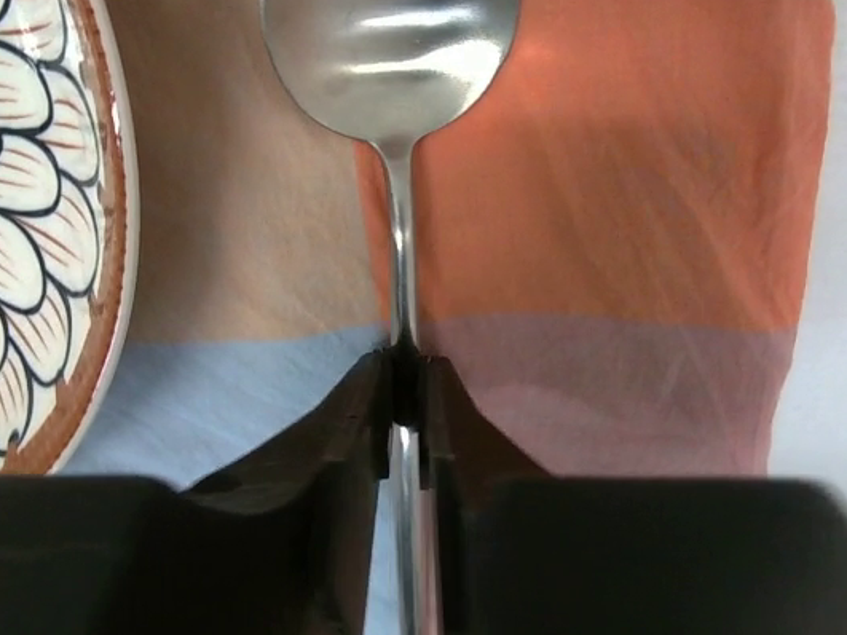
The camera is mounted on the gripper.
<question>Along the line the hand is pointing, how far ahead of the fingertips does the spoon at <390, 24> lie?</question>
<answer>About 0.035 m, forward only.</answer>
